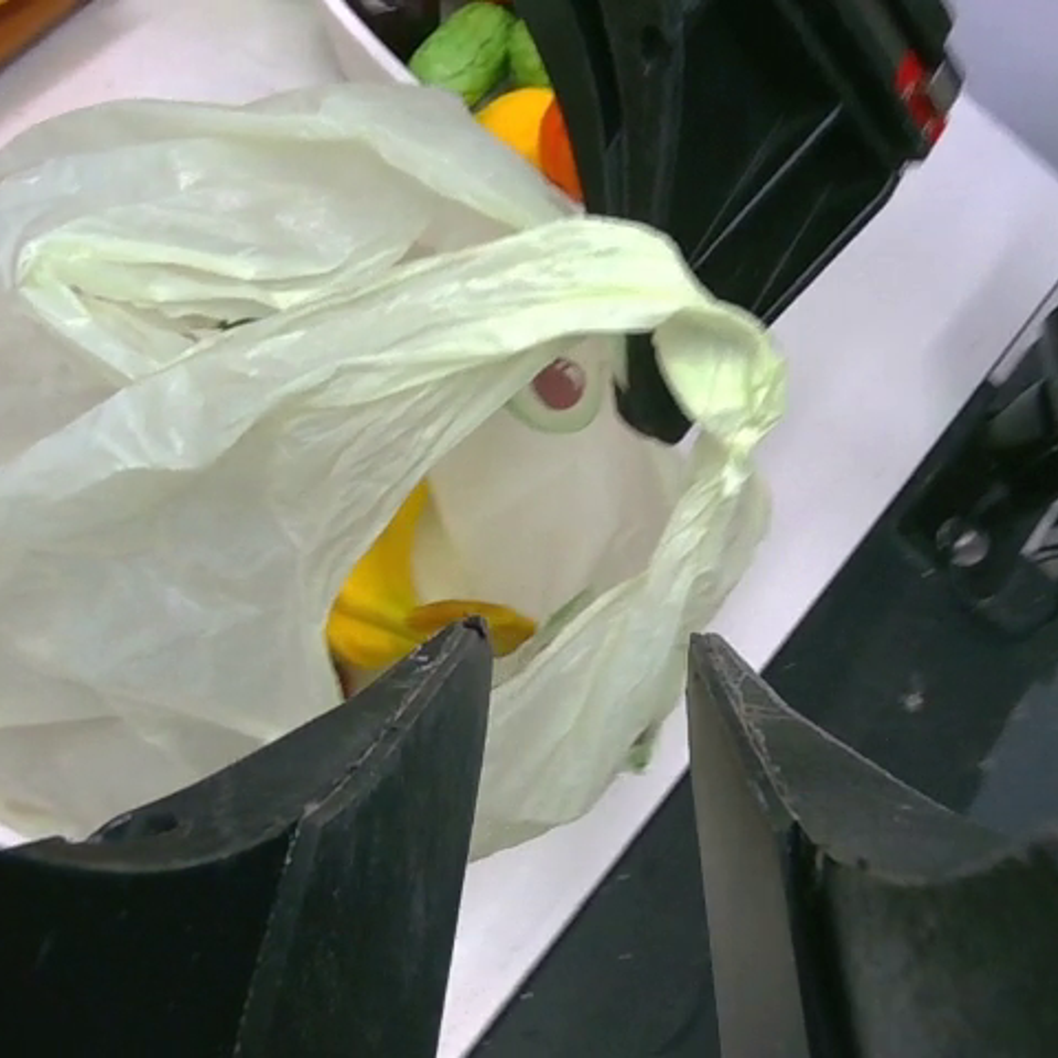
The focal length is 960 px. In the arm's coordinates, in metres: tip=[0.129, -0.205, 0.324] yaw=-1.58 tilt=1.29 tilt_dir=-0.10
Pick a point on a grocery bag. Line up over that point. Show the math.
Grocery bag: pixel (164, 479)
Going straight down, the gripper lands at: (505, 732)
Offset right in the image: about -0.073 m
Offset up in the image: about 0.039 m
Image right, in the arm's axes = (cos(yaw), sin(yaw)) = (cos(-1.58), sin(-1.58)) = (-0.009, -1.000)
Image up, in the arm's axes = (-sin(yaw), cos(yaw)) = (1.000, -0.009)
Move = offset right * image right + offset up * image up = -0.073 * (-0.009, -1.000) + 0.039 * (1.000, -0.009) = (0.040, 0.073) m
Target = tip + move = (0.129, -0.205) + (0.040, 0.073) = (0.169, -0.132) m
Distance to move = sqrt(0.040^2 + 0.073^2) = 0.083 m
Lined up before the move (within 0.02 m)? 0.083 >= 0.02, so no
